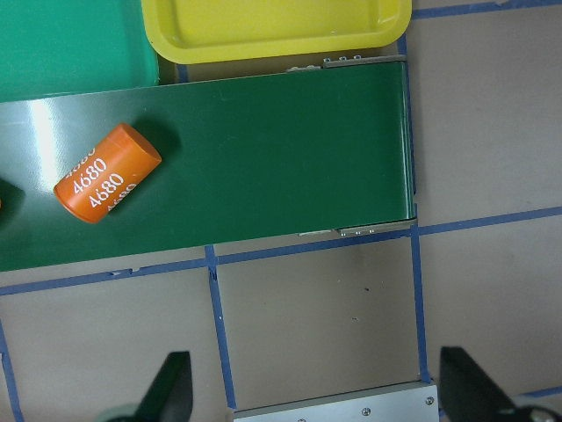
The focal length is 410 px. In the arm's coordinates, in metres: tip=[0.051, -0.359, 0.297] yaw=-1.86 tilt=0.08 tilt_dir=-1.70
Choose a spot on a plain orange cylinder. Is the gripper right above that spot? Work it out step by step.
Plain orange cylinder: pixel (124, 158)
Spot straight below the gripper: (272, 236)
Gap right in the image ≈ -0.127 m
Gap up in the image ≈ 0.087 m
Image right, in the arm's axes = (cos(yaw), sin(yaw)) = (cos(-1.86), sin(-1.86)) = (-0.285, -0.958)
Image up, in the arm's axes = (-sin(yaw), cos(yaw)) = (0.958, -0.285)
Move = gap right × image right + gap up × image up = -0.127 × (-0.285, -0.958) + 0.087 × (0.958, -0.285) = (0.120, 0.097) m
Goal = tip + move = (0.051, -0.359) + (0.120, 0.097) = (0.171, -0.262) m
Length of the move = √(0.120² + 0.097²) = 0.154 m
Lined up (within 0.02 m)? 0.154 ≥ 0.02, so no
